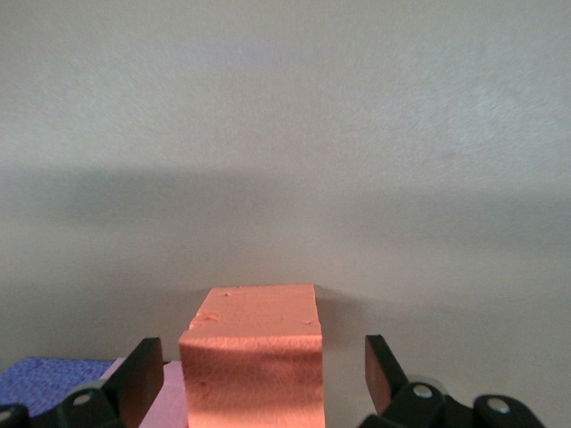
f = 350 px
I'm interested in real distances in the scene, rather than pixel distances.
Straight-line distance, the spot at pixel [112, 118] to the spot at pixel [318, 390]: 17.1 cm.
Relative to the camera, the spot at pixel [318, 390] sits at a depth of 13.4 cm.
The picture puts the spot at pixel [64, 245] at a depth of 20.2 cm.
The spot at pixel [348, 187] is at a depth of 18.8 cm.
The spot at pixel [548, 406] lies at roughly 20.7 cm from the camera.
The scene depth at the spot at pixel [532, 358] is 20.2 cm.
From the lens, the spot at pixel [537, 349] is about 20.1 cm away.
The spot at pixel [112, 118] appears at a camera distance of 18.7 cm.
